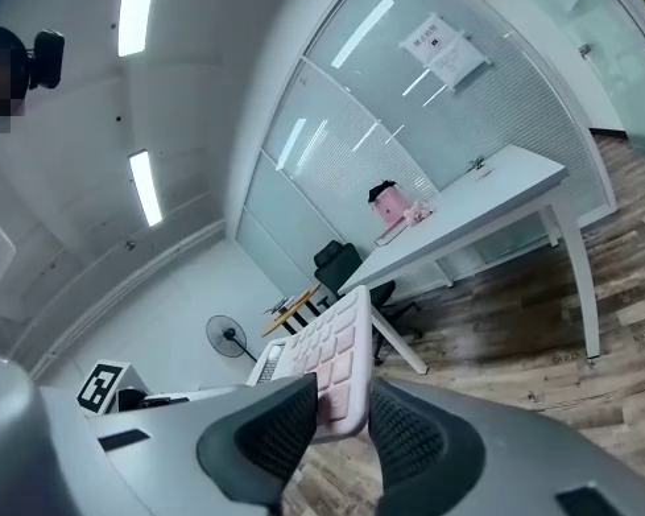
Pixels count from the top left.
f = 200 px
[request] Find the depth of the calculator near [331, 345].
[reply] The calculator near [331, 345] sits about 126 mm away.
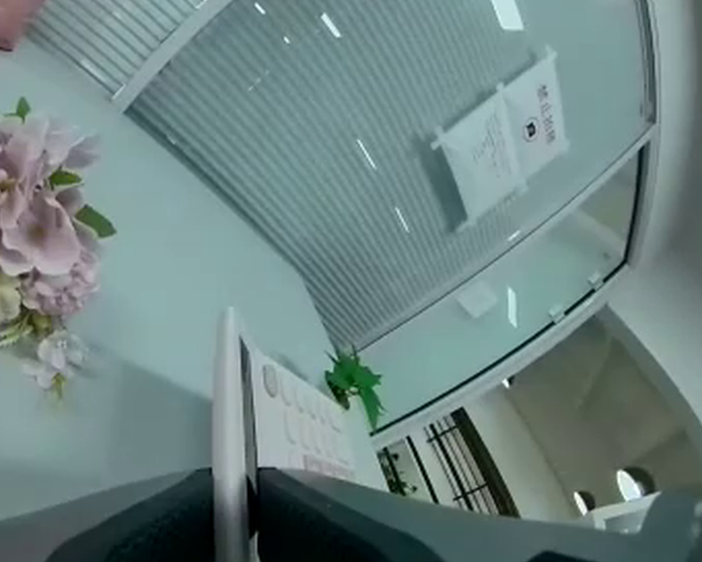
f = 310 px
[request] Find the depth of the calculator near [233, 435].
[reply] The calculator near [233, 435] sits about 94 mm away.
